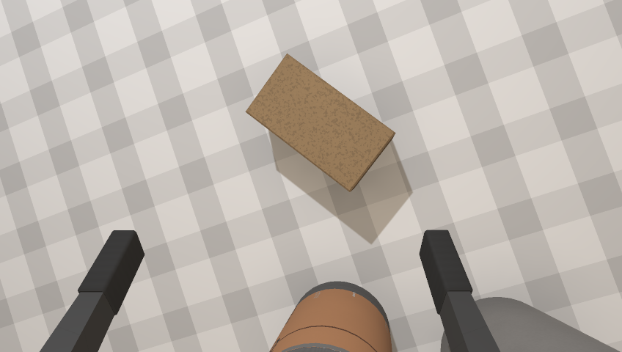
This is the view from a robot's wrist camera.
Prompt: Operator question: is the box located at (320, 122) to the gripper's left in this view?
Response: No.

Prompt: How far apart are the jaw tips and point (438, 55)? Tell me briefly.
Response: Something like 5.8 inches.

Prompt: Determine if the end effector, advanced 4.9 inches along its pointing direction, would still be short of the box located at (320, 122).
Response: No.

